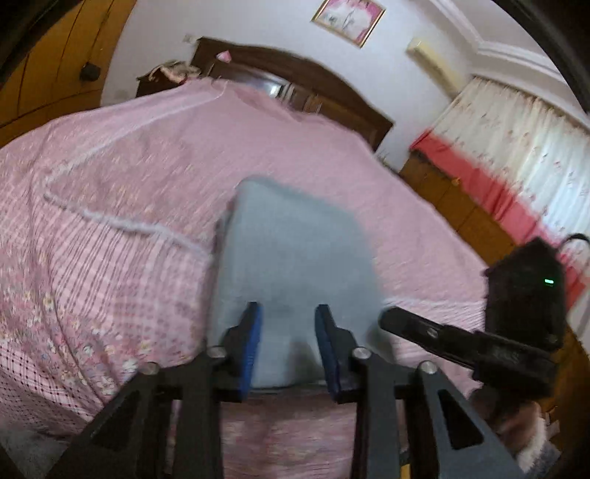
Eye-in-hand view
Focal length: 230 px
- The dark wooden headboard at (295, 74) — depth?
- 1.863 m
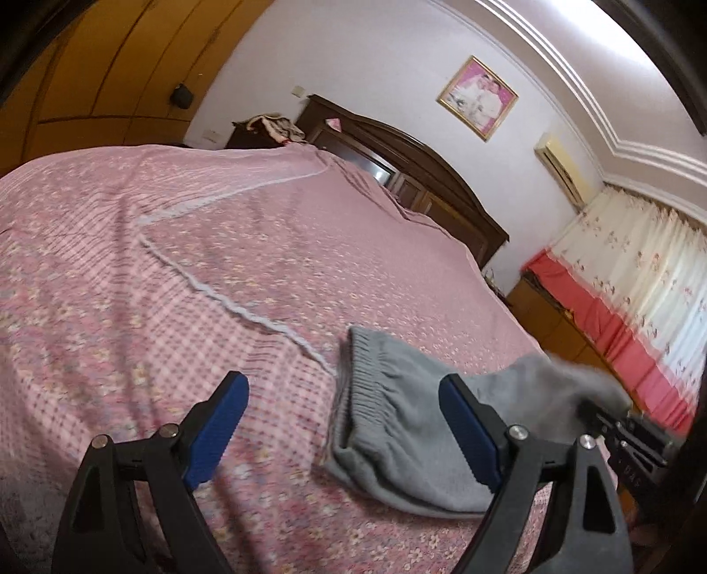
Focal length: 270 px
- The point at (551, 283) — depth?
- 2.358 m
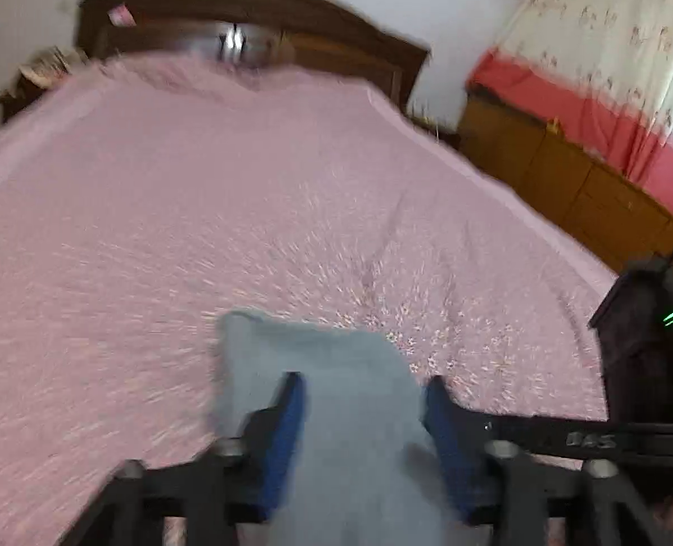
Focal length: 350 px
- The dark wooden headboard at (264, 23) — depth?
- 1.774 m
